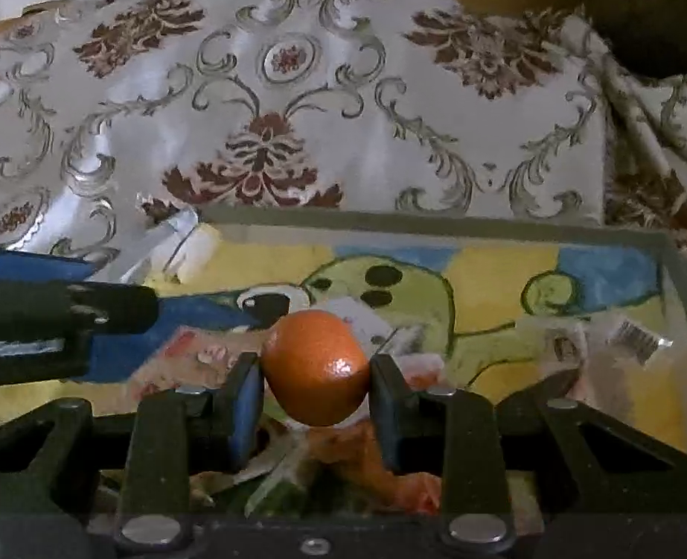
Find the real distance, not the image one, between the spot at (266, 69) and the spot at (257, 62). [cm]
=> 1.5 cm or so.
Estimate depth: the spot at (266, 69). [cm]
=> I'd estimate 51.6 cm.
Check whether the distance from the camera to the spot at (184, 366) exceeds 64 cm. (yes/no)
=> No.
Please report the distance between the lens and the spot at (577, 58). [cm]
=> Looks like 56.3 cm.
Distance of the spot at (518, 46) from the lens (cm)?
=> 52.8 cm.
